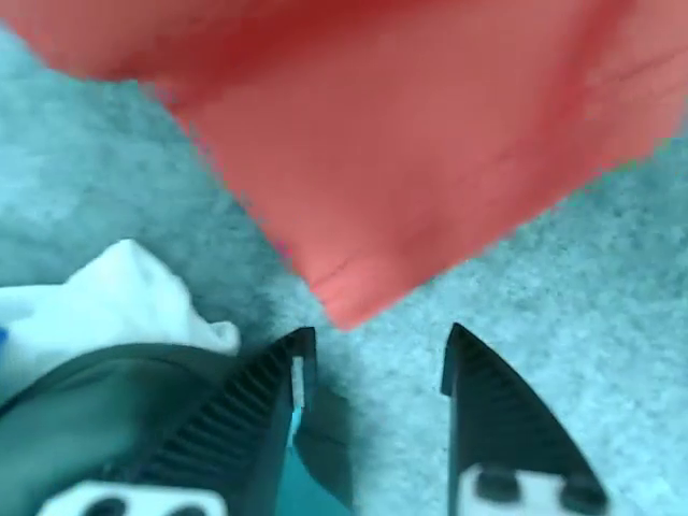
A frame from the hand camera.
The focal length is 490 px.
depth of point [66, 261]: 15 cm.
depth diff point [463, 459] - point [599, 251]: -8 cm.
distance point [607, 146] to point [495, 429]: 10 cm.
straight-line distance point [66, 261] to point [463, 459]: 13 cm.
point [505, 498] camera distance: 7 cm.
